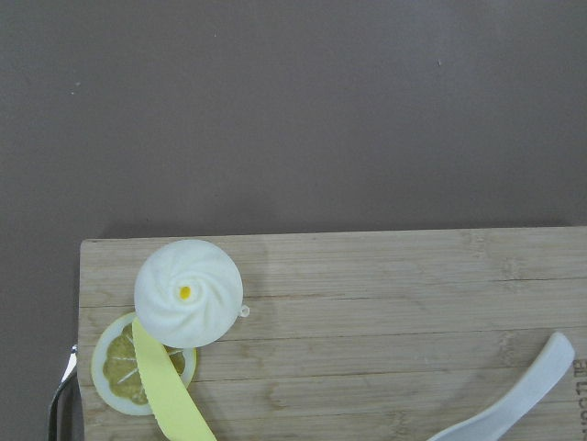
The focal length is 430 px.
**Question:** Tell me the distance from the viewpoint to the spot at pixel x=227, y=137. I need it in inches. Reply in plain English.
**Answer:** It's 11.4 inches away.

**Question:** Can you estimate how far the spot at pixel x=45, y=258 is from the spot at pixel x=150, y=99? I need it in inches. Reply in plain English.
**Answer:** It comes to 4.9 inches.

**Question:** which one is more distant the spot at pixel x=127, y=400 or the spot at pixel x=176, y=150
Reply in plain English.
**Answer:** The spot at pixel x=176, y=150 is more distant.

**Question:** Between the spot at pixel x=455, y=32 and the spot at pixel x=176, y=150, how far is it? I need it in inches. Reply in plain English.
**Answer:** My estimate is 8.6 inches.

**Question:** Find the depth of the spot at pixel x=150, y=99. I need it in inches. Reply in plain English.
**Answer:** Depth: 11.4 inches.

